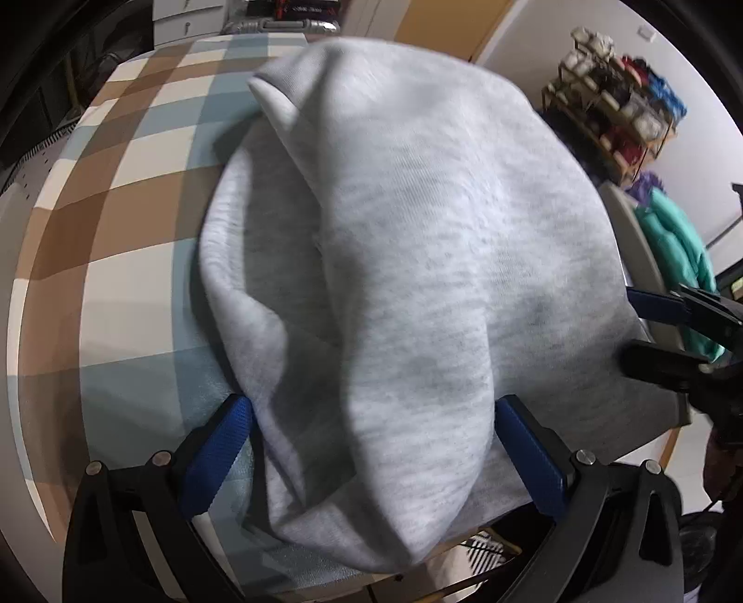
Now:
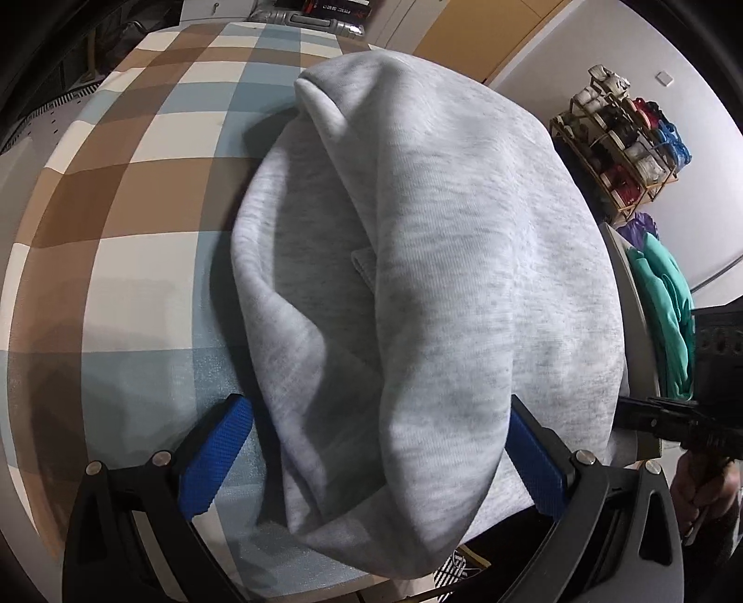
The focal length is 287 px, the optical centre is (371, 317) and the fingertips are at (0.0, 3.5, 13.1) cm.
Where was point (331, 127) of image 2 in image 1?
[282, 118]
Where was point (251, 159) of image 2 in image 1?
[221, 165]
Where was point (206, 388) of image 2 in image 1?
[193, 388]
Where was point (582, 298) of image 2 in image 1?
[575, 246]
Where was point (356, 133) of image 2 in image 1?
[306, 118]
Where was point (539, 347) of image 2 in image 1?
[525, 304]
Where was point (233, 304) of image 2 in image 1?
[206, 306]
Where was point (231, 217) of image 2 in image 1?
[202, 223]
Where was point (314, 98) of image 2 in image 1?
[265, 94]
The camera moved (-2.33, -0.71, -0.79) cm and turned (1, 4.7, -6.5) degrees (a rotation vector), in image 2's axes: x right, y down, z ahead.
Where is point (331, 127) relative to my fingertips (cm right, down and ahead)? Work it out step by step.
Same point in image 1: (282, 118)
Lens distortion: too large to triangulate
Estimated depth ≈ 11.4 cm
Right of the camera ≈ -1.9 cm
Down from the camera ≈ -9.1 cm
Offset = (right, down, depth) - fingertips = (-1.9, -9.1, 11.4) - (0.0, 3.5, 13.1) = (-1.9, -12.6, -1.7) cm
Between the fingers? no
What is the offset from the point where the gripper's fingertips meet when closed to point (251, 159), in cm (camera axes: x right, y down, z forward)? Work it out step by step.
Same point in image 1: (221, 165)
Lens distortion: too large to triangulate
Estimated depth ≈ 15.0 cm
Right of the camera ≈ -7.6 cm
Down from the camera ≈ -10.1 cm
Offset = (right, down, depth) - fingertips = (-7.6, -10.1, 15.0) - (0.0, 3.5, 13.1) = (-7.6, -13.6, 1.9) cm
Between the fingers? no
